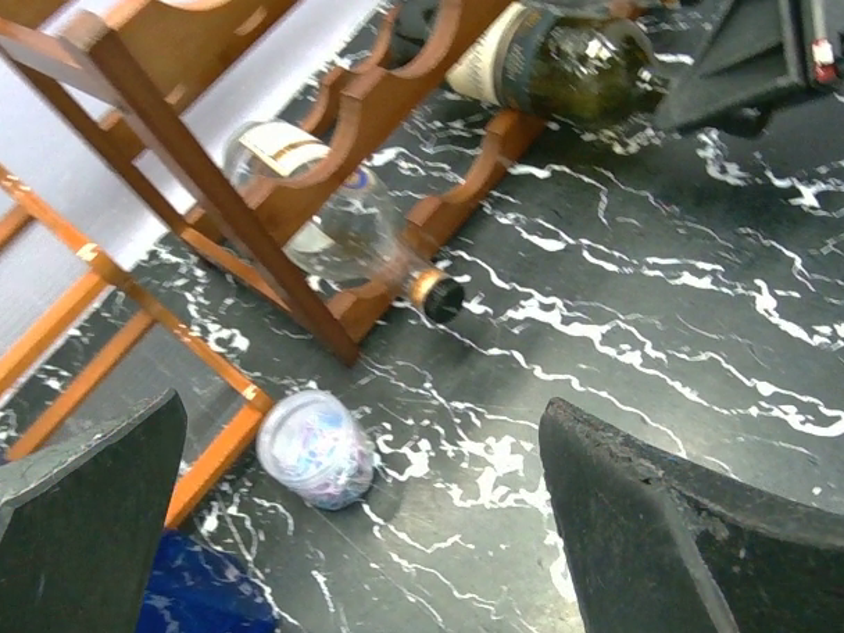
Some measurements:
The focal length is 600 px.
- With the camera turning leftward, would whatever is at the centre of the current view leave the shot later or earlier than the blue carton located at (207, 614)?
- Earlier
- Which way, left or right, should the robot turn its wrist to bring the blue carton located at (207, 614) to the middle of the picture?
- Left
